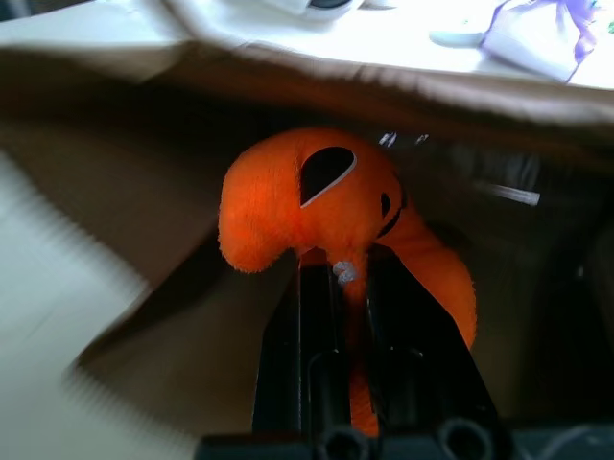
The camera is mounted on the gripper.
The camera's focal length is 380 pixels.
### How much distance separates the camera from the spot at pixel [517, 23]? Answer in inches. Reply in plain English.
About 14.3 in from the camera.

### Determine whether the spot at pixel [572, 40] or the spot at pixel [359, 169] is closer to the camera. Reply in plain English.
the spot at pixel [359, 169]

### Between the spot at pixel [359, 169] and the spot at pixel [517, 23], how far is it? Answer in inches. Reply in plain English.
~15.1 in

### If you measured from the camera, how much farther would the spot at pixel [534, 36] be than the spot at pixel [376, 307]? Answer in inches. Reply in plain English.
Looks like 11.3 in.

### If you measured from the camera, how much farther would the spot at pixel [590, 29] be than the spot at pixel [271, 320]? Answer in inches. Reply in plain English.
That's about 11.1 in.

